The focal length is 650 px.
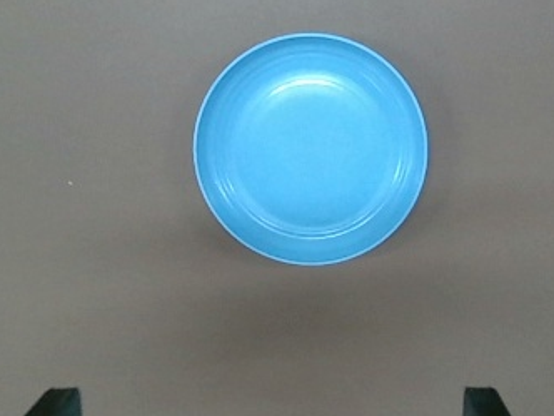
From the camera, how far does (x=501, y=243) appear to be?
573 millimetres

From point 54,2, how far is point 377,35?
27.8cm

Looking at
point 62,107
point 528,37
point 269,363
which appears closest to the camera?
point 528,37

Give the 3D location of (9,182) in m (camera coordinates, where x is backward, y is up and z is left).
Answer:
(-0.589, 0.023, 0.238)

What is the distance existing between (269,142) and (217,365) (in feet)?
0.70

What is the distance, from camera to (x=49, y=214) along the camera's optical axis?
59.4 centimetres

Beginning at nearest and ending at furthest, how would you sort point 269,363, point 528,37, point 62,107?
point 528,37
point 62,107
point 269,363

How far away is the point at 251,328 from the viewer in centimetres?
60.6

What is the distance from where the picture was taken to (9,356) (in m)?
0.63

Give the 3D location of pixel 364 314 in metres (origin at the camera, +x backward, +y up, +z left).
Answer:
(-0.596, -0.097, -0.081)

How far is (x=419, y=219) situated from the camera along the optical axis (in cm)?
57.3

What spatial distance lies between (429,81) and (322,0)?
0.375 ft

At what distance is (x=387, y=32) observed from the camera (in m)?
0.54

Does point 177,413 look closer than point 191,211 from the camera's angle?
No

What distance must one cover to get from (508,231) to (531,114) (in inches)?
4.17

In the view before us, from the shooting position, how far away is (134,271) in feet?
1.97

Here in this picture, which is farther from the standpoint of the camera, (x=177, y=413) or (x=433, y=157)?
(x=177, y=413)

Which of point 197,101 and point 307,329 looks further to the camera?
point 307,329

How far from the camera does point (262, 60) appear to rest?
0.54 meters

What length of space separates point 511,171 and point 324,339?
0.23 metres

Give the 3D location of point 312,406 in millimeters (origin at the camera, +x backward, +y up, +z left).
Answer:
(-619, -185, -34)

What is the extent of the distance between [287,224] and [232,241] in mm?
54

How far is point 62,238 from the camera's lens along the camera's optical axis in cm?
59.8
